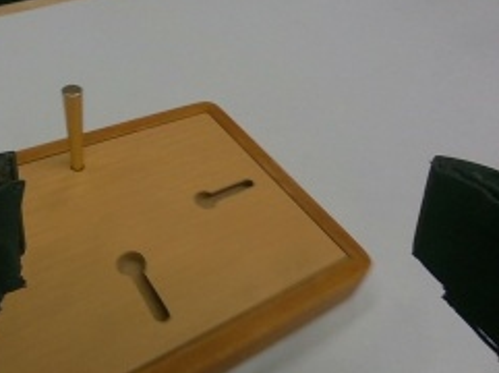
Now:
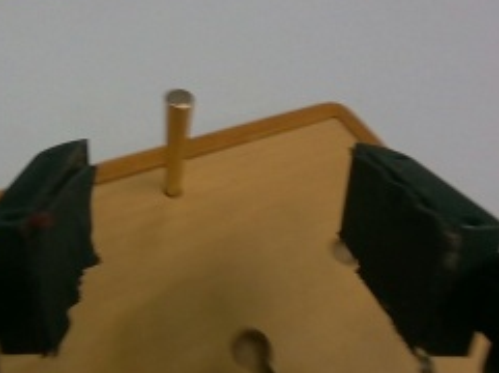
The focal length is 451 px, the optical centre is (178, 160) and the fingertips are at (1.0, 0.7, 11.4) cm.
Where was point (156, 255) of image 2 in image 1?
[62, 210]
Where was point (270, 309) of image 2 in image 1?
[147, 239]
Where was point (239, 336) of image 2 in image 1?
[123, 257]
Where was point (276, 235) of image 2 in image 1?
[154, 192]
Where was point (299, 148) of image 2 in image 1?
[176, 134]
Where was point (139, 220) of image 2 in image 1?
[51, 187]
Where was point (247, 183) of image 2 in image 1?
[135, 159]
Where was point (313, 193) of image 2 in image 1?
[184, 164]
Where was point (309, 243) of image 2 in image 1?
[178, 196]
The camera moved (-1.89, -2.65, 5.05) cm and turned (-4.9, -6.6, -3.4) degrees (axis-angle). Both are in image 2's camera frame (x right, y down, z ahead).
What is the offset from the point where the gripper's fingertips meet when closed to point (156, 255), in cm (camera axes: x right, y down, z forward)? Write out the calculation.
Same point in image 1: (62, 210)
Lens distortion: small
With the camera's turn undone = (62, 210) rotated by (4.9, 6.6, 3.4) degrees = (115, 165)
Parallax in y = 165 − 255 = -90 px
Pixels from centre = 165 − 160 = 5 px
Depth = (focal length × move down − pixels from centre × move ahead) ÷ parallax = (451 × (-2.65) − 5 × 5.05) ÷ (-90) = (-1195.15 − 25.25) ÷ (-90) = -1220.4 ÷ (-90) = 13.6 cm
Right of the camera = (x − centre x) × depth ÷ focal length = (156 − 178) × 13.6 ÷ 451 = -0.7 cm
Down from the camera = (y − centre y) × depth ÷ focal length = (255 − 160) × 13.6 ÷ 451 = 2.9 cm
From the fingertips = (right, down, depth) − fingertips = (-0.7, 2.9, 13.6) − (1.0, 0.7, 11.4) = (-1.7, 2.2, 2.2) cm
Between the fingers? no
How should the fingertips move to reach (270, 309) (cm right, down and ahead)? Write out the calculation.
Same point in image 1: (147, 239)
Lens distortion: small
With the camera's turn undone = (147, 239) rotated by (4.9, 6.6, 3.4) degrees = (196, 199)
Parallax in y = 199 − 309 = -110 px
Pixels from centre = 199 − 160 = 39 px
Depth = (focal length × move down − pixels from centre × move ahead) ÷ parallax = (451 × (-2.65) − 39 × 5.05) ÷ (-110) = (-1195.15 − 196.95) ÷ (-110) = -1392.1 ÷ (-110) = 12.7 cm
Right of the camera = (x − centre x) × depth ÷ focal length = (270 − 178) × 12.7 ÷ 451 = 2.6 cm
Down from the camera = (y − centre y) × depth ÷ focal length = (309 − 160) × 12.7 ÷ 451 = 4.2 cm
From the fingertips = (right, down, depth) − fingertips = (2.6, 4.2, 12.7) − (1.0, 0.7, 11.4) = (1.6, 3.5, 1.3) cm
Between the fingers? no
